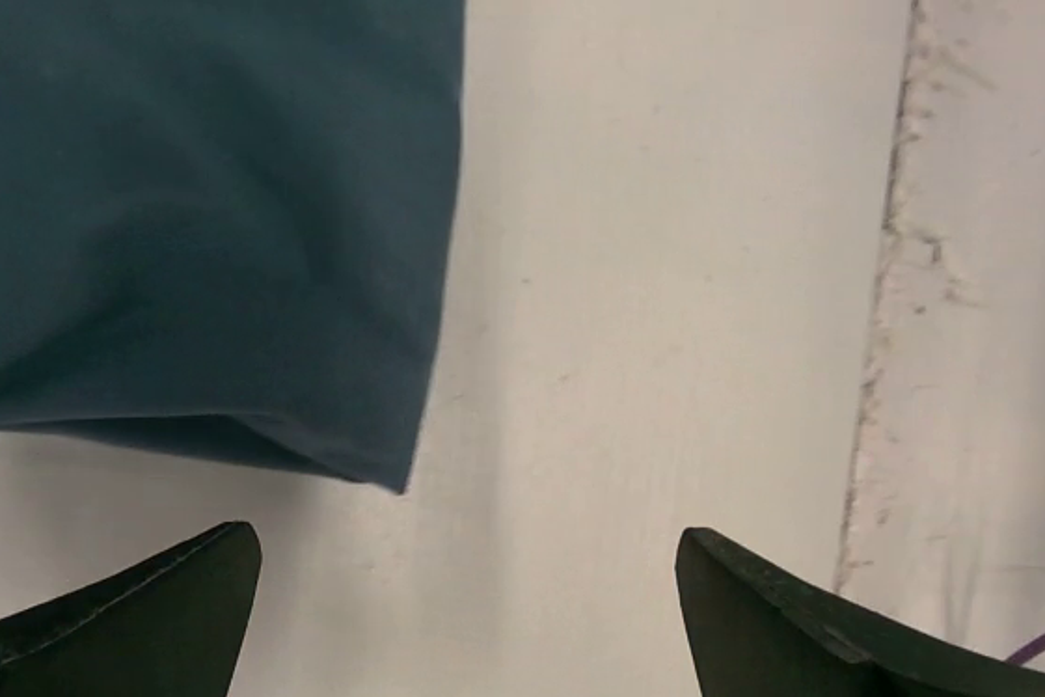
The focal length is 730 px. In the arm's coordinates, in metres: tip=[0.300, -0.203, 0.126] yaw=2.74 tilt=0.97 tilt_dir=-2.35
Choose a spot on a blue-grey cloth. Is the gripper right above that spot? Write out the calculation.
Blue-grey cloth: pixel (179, 204)
Spot straight below the gripper: (323, 505)
Error right in the image ≈ -0.048 m
Error up in the image ≈ 0.087 m
Image right, in the arm's axes = (cos(yaw), sin(yaw)) = (cos(2.74), sin(2.74)) = (-0.920, 0.391)
Image up, in the arm's axes = (-sin(yaw), cos(yaw)) = (-0.391, -0.920)
Move = error right * image right + error up * image up = -0.048 * (-0.920, 0.391) + 0.087 * (-0.391, -0.920) = (0.010, -0.099) m
New position = tip + move = (0.300, -0.203) + (0.010, -0.099) = (0.310, -0.302) m
Distance to move = sqrt(0.010^2 + (-0.099)^2) = 0.100 m
Lined up (within 0.02 m)? 0.100 >= 0.02, so no
